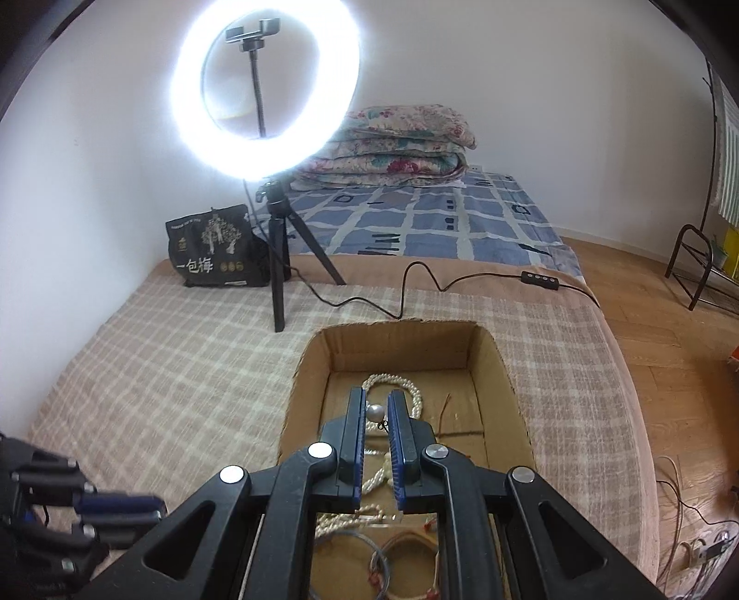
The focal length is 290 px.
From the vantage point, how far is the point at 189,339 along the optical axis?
0.382 m

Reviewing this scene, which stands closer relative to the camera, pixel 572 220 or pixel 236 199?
pixel 236 199

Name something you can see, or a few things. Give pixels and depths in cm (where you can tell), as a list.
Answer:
- box [501,369]: 22.1 cm
- black tripod [277,277]: 37.4 cm
- necklace [415,393]
- black printed bag [215,252]: 45.6 cm

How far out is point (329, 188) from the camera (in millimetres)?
1034

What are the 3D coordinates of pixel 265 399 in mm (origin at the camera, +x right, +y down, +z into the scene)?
(-118, 87, 292)

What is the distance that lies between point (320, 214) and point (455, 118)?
1.906ft

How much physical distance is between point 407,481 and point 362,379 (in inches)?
8.93

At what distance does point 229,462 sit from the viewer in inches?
9.11

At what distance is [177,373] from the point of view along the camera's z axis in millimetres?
326

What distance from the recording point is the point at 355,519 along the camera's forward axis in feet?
0.603

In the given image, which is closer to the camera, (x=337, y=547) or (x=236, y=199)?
(x=337, y=547)

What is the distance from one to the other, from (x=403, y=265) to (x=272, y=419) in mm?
330

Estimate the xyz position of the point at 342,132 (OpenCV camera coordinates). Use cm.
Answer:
(-10.7, -68.7, 86.9)

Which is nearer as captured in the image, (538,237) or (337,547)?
(337,547)

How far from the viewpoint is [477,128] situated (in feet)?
3.626

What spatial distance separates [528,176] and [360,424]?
1.572 metres

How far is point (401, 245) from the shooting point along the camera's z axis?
583 millimetres

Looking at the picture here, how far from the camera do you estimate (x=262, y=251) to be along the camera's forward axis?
459 millimetres
